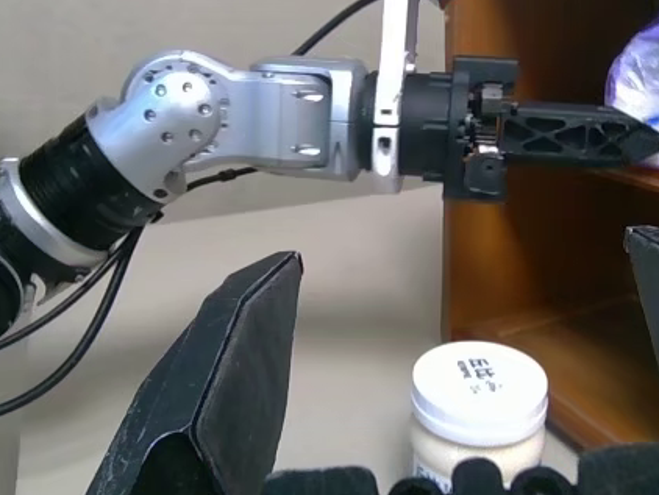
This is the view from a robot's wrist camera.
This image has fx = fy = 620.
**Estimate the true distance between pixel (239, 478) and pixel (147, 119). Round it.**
9 in

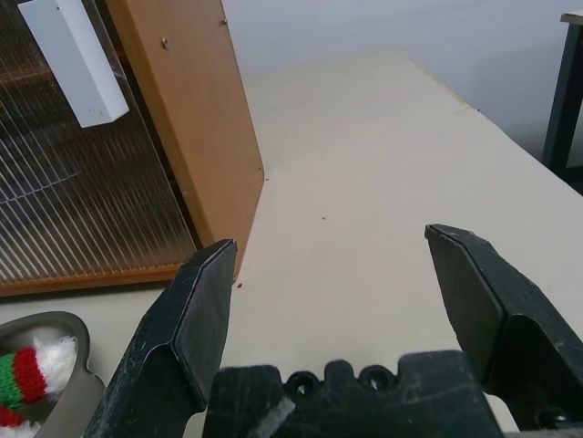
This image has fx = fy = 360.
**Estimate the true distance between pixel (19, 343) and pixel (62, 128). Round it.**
4 in

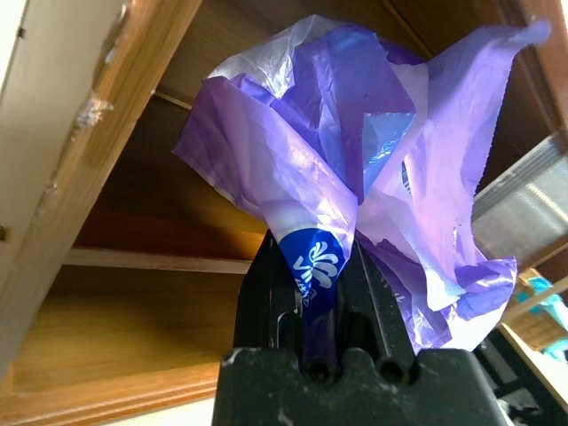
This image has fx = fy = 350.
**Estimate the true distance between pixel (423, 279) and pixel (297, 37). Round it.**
3 in

